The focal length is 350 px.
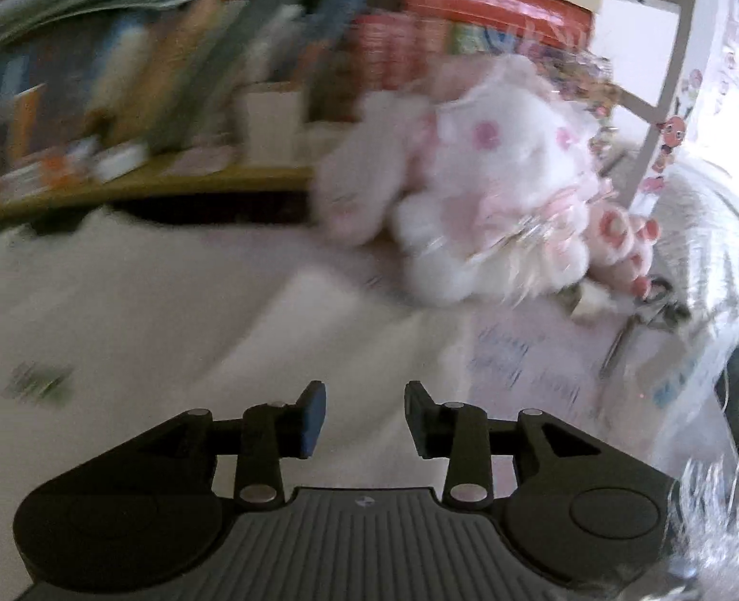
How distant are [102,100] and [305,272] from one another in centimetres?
31.9

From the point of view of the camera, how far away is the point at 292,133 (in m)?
0.281

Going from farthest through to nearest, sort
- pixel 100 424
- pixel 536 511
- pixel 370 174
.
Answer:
pixel 370 174
pixel 100 424
pixel 536 511

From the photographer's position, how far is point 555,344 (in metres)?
0.234

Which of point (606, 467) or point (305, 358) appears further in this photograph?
point (305, 358)

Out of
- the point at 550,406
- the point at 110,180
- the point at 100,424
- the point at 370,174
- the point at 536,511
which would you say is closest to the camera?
the point at 536,511

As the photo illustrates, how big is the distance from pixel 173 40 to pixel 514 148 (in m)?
0.325

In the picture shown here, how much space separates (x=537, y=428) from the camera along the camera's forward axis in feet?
0.251

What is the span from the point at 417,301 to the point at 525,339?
8.3 centimetres

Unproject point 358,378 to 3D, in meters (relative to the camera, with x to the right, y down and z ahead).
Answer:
(-0.006, 0.045, 0.206)

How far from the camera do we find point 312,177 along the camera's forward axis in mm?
288

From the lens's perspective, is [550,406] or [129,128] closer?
[550,406]

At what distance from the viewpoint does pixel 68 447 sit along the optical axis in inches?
5.73

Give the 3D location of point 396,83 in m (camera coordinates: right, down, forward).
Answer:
(0.025, -0.190, 0.273)

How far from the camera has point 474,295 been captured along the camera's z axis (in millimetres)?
258

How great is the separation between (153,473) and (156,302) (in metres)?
0.211

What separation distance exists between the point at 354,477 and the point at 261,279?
0.154 m

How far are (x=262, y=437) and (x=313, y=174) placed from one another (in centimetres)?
25.5

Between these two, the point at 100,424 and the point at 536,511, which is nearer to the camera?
the point at 536,511

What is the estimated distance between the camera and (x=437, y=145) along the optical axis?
201mm

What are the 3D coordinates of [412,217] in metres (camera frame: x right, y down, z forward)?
(0.028, -0.053, 0.223)

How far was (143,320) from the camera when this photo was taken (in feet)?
0.713

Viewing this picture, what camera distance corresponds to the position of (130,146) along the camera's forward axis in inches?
11.13
